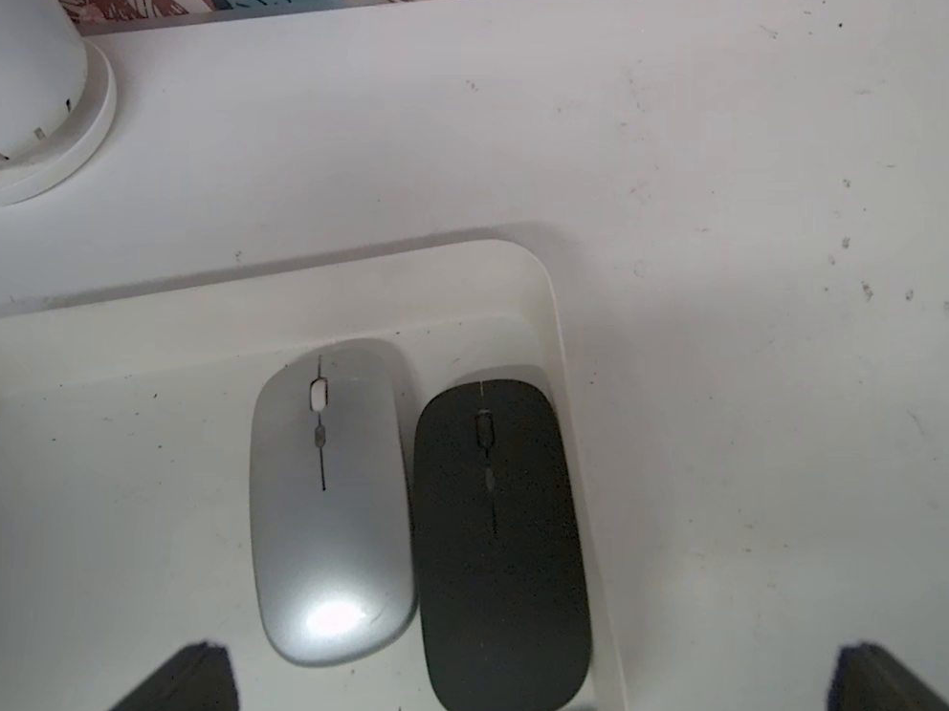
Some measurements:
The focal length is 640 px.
If the camera were centred on the grey mouse near 327,477 and should pan to centre the black mouse near 499,572, which pan direction would be an error, left or right? -> left
Suppose the grey mouse near 327,477 is dragged straight away from the black mouse near 499,572. Which way does it move in the camera's view, right or left? -> left
